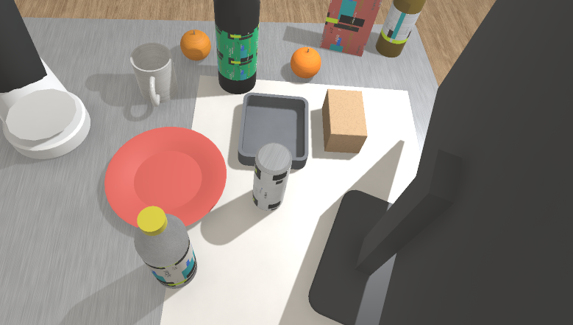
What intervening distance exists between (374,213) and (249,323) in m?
0.270

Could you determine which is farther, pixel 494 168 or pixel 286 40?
pixel 286 40

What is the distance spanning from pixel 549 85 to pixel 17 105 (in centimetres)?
63.0

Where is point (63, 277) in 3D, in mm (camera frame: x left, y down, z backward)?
(328, 169, -556)

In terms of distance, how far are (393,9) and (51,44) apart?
702 millimetres

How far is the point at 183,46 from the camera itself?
29.99 inches

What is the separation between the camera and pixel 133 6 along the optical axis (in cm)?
194.4

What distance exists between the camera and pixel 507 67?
0.375 meters

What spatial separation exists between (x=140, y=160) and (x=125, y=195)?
0.235 ft

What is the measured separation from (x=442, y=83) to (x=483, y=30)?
0.435 ft

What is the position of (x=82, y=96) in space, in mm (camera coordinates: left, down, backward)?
(388, -125, -724)

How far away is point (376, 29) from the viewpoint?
0.912 meters

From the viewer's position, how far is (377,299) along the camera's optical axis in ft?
1.902

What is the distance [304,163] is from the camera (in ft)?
2.242

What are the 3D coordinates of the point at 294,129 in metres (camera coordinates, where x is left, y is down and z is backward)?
(-0.015, -0.063, -0.733)

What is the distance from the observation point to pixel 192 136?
0.685m

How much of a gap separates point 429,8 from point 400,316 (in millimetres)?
2173

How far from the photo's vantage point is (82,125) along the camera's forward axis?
65.5cm

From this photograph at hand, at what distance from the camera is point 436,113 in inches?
23.50
